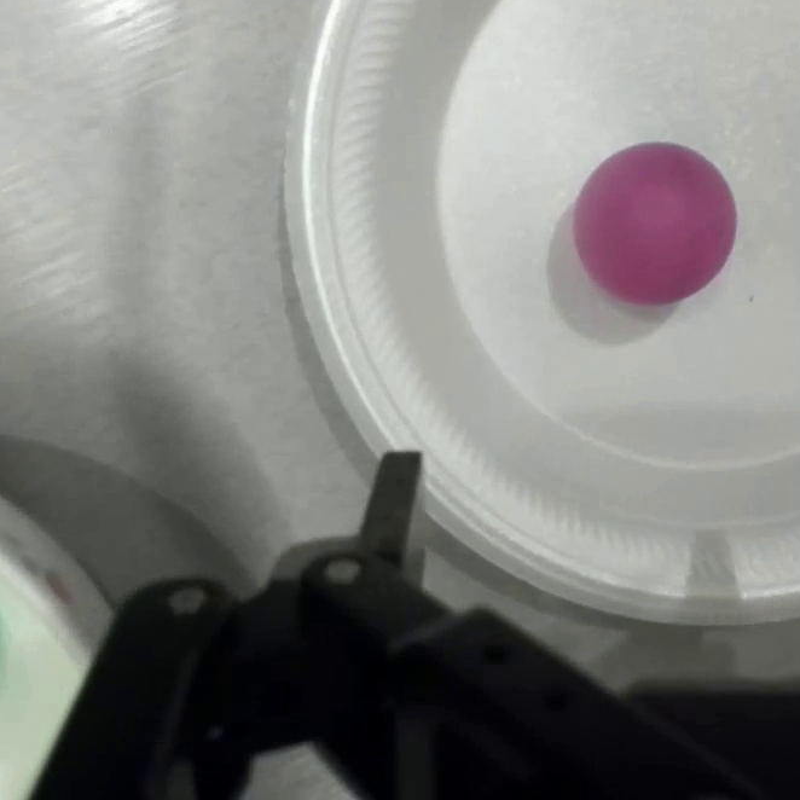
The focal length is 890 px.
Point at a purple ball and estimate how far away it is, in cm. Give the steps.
Pixel: (653, 206)
Edges: (574, 224), (735, 224)
Size in pixels = 735 - 574 = 161 px
Real size: about 3.7 cm
Depth = focal length * real size / size in pixels = 890 * 3.7 / 161 = 20.5 cm
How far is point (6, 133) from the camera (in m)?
0.217
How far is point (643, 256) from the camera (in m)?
0.205
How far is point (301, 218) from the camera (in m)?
0.207
